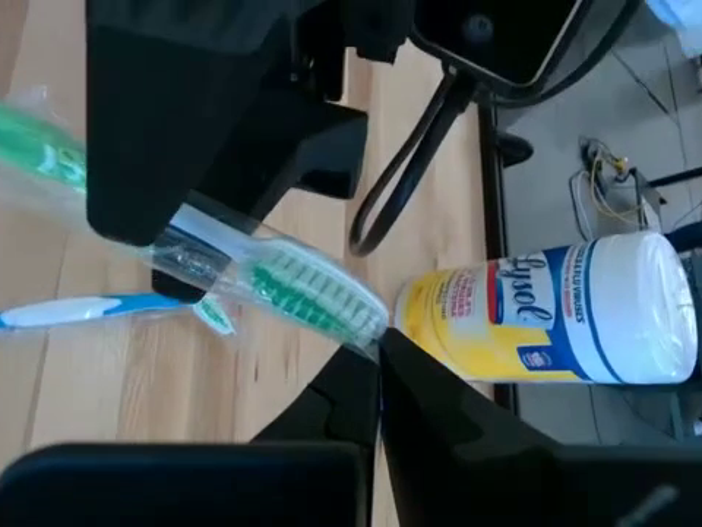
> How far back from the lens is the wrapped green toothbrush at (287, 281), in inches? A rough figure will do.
4 in
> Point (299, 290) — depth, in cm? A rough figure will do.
10 cm
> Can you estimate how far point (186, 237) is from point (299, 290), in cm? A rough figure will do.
3 cm
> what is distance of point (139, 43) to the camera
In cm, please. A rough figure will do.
8 cm
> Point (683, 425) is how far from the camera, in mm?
2881 mm
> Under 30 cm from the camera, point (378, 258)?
No
